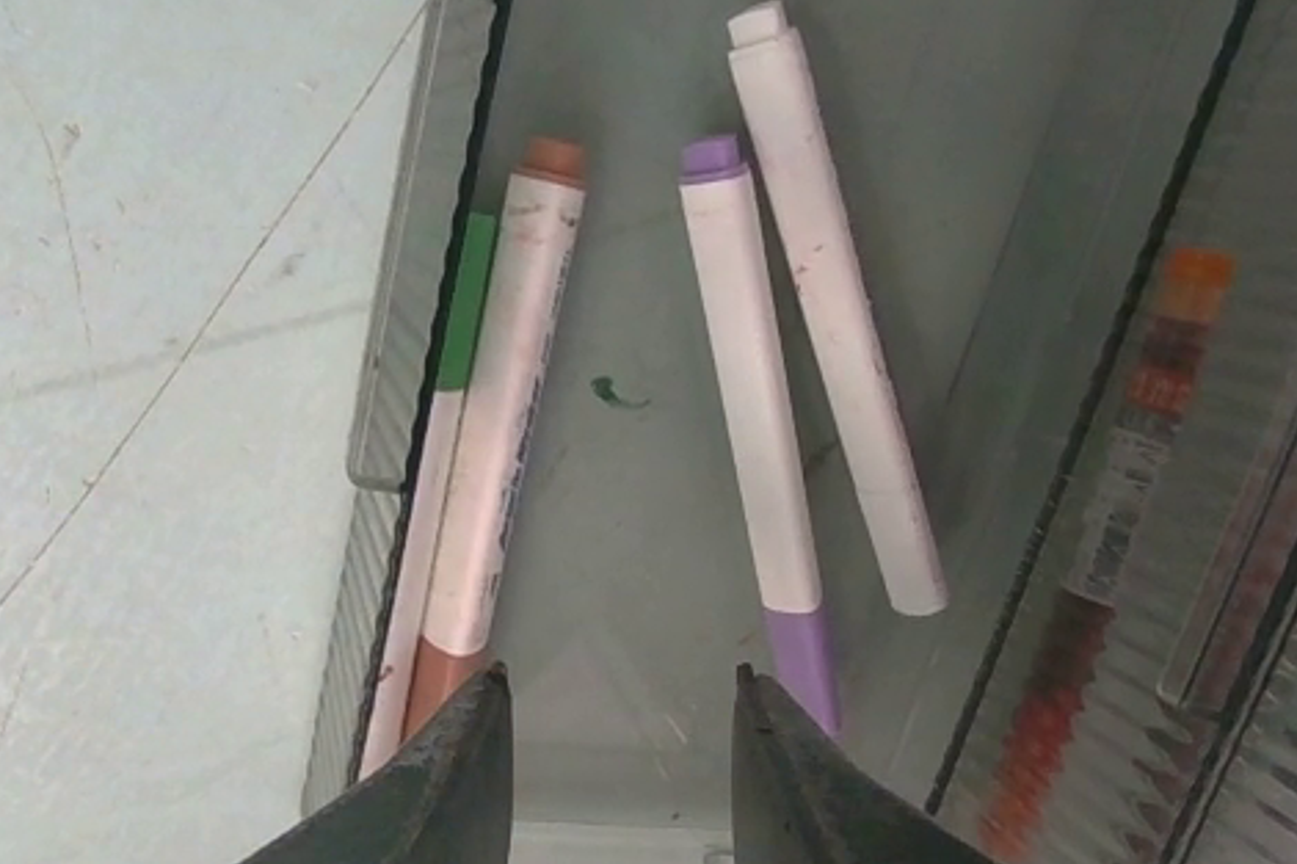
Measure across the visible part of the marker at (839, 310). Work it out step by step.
True span ≈ 12.1 cm
Endpoints: (752, 9), (927, 614)
Span in the image = √((927 − 752)² + (614 − 9)²) = 630 px
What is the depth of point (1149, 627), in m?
0.180
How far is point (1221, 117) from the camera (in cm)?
18.2
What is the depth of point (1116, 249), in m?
0.205
